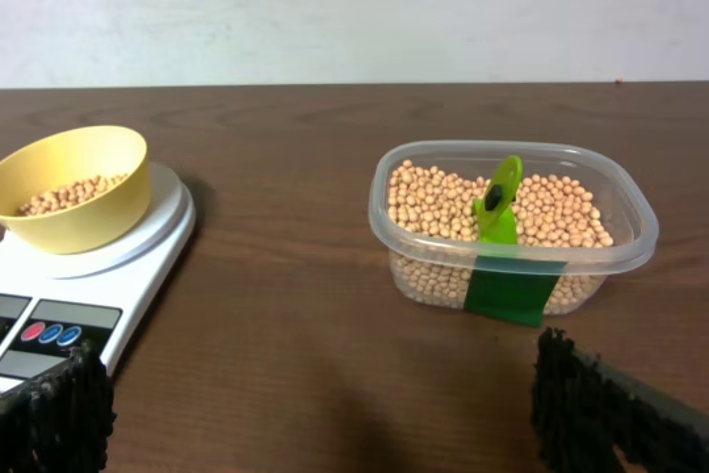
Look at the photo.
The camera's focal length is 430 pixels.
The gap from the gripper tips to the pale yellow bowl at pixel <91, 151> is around 33cm.
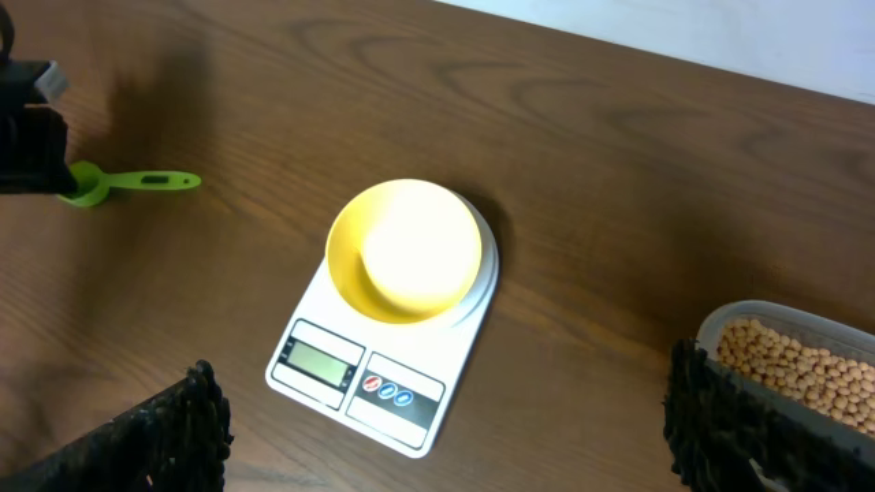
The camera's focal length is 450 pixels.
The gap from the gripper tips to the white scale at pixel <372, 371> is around 28cm.
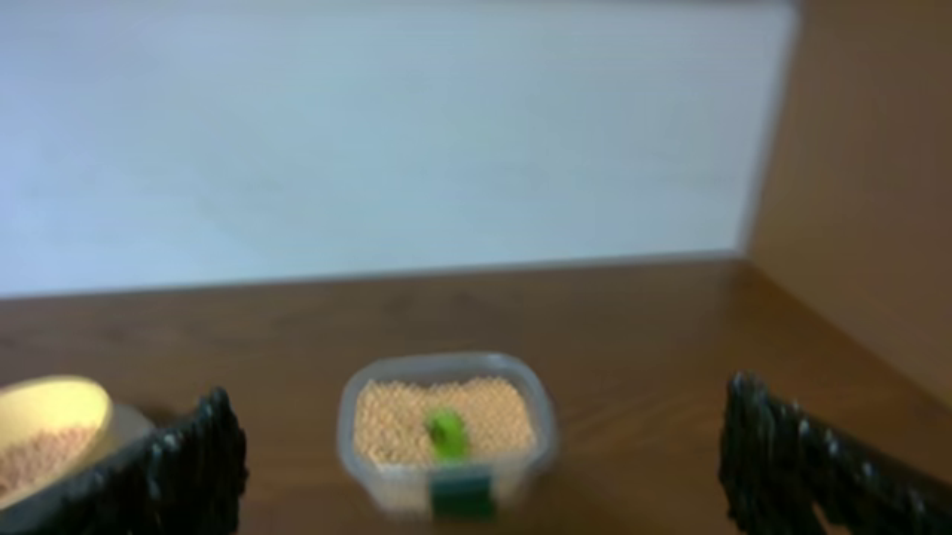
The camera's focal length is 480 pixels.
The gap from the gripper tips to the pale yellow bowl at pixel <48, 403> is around 44cm.
